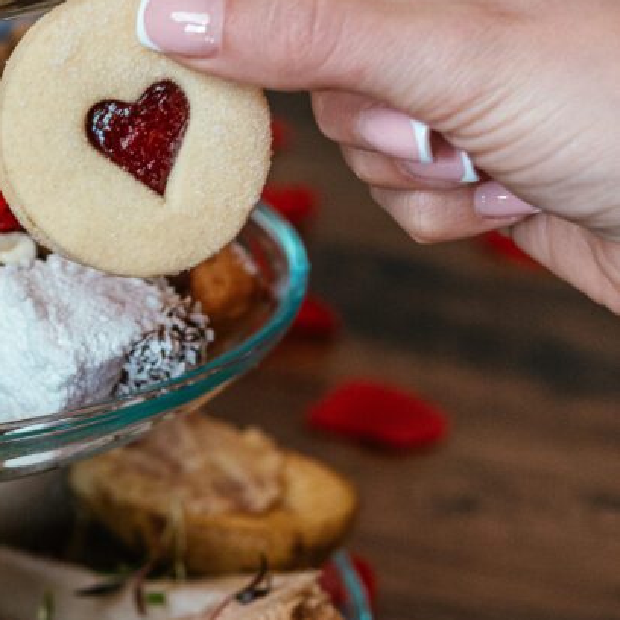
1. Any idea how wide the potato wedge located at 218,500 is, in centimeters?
Around 3.9 centimeters
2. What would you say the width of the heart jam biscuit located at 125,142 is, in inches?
Around 2.2 inches
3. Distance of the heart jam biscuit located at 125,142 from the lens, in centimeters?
Around 47.7 centimeters
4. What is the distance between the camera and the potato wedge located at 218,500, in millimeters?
Around 627 millimeters
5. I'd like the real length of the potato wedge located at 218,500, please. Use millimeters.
Around 73 millimeters
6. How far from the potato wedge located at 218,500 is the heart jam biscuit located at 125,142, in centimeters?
Around 17.4 centimeters
